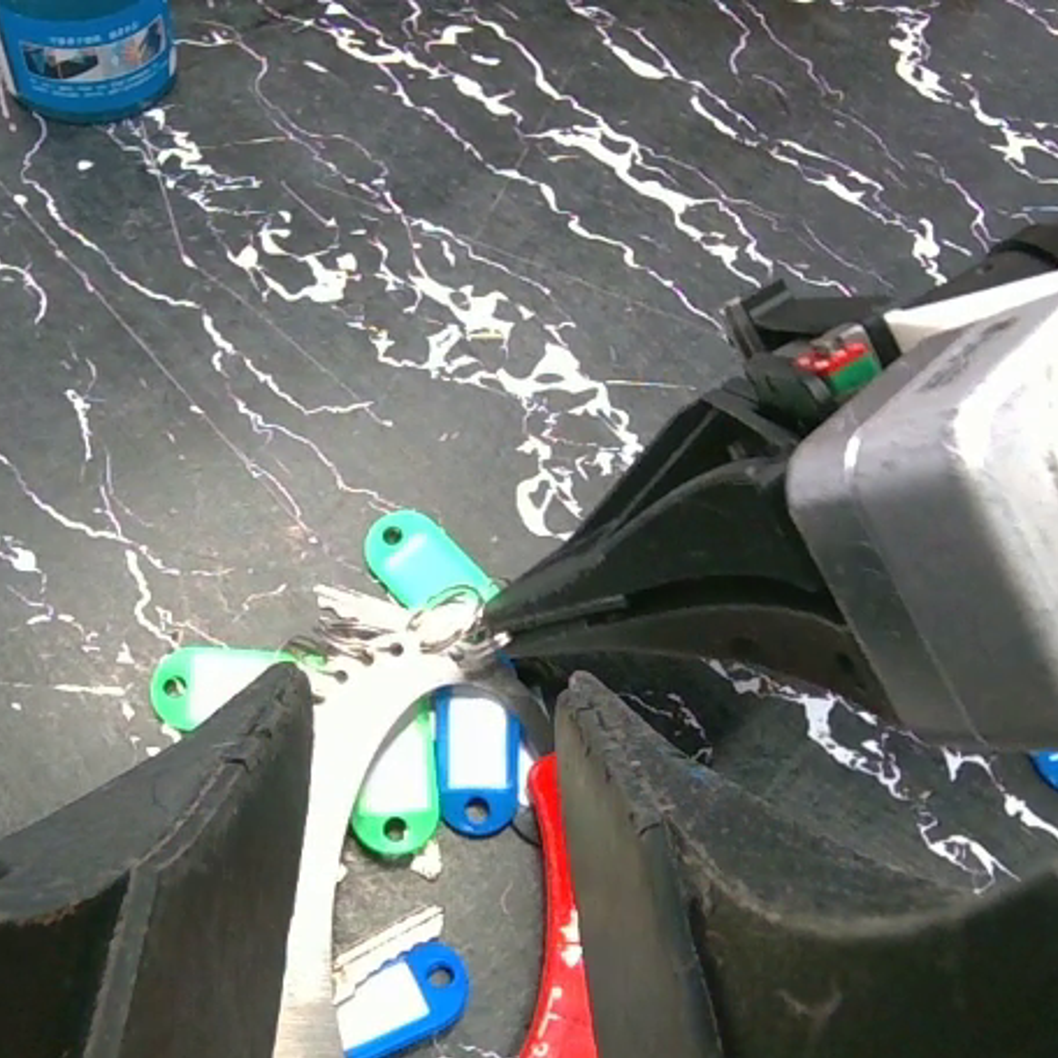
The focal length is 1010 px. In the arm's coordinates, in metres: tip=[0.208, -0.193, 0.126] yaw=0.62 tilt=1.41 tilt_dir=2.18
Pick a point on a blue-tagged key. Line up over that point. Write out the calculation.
Blue-tagged key: at (400, 1010)
Spot straight below the gripper: (388, 869)
Error right in the picture ≈ 0.003 m
Error up in the picture ≈ -0.032 m
Picture right, in the arm's axes = (cos(yaw), sin(yaw)) = (cos(0.62), sin(0.62)) = (0.814, 0.581)
Picture up, in the arm's axes = (-sin(yaw), cos(yaw)) = (-0.581, 0.814)
Move = error right × picture right + error up × picture up = 0.003 × (0.814, 0.581) + (-0.032) × (-0.581, 0.814) = (0.021, -0.024) m
Target = tip + move = (0.208, -0.193) + (0.021, -0.024) = (0.229, -0.217) m
Length of the move = √(0.021² + (-0.024)²) = 0.032 m
Lined up before the move (within 0.02 m)? 0.032 ≥ 0.02, so no
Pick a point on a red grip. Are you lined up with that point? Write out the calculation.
Red grip: at (555, 1056)
Spot straight below the gripper: (388, 869)
Error right in the picture ≈ 0.038 m
Error up in the picture ≈ -0.041 m
Picture right, in the arm's axes = (cos(yaw), sin(yaw)) = (cos(0.62), sin(0.62)) = (0.814, 0.581)
Picture up, in the arm's axes = (-sin(yaw), cos(yaw)) = (-0.581, 0.814)
Move = error right × picture right + error up × picture up = 0.038 × (0.814, 0.581) + (-0.041) × (-0.581, 0.814) = (0.055, -0.011) m
Target = tip + move = (0.208, -0.193) + (0.055, -0.011) = (0.263, -0.204) m
Length of the move = √(0.055² + (-0.011)²) = 0.056 m
Lined up (within 0.02 m)? 0.056 ≥ 0.02, so no
